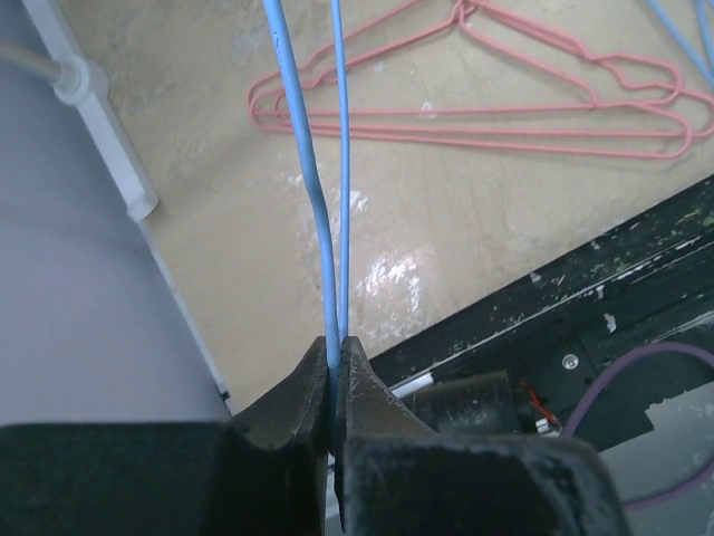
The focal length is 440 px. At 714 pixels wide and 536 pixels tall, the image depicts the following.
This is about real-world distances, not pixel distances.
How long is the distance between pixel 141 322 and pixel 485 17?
47.3cm

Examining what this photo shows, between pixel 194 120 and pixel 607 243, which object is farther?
pixel 194 120

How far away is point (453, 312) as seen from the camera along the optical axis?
1.370 feet

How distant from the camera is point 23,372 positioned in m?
0.357

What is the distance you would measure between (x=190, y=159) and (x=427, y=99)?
270 millimetres

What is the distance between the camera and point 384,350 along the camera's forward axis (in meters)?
0.439

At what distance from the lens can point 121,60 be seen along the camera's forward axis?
0.508 meters

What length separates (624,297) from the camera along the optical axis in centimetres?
37.4

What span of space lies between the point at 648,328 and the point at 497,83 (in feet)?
0.835

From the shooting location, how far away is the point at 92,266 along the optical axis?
469 mm

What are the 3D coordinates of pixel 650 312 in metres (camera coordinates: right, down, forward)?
(0.247, 0.034, 0.367)

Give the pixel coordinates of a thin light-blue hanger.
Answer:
(316,201)

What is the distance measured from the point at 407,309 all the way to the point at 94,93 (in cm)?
43.5

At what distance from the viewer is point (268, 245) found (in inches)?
18.39

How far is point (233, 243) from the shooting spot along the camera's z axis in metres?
0.479

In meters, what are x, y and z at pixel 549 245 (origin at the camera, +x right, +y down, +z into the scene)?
(0.169, -0.024, 0.391)

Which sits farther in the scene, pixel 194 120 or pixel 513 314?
pixel 194 120

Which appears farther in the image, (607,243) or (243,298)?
(243,298)
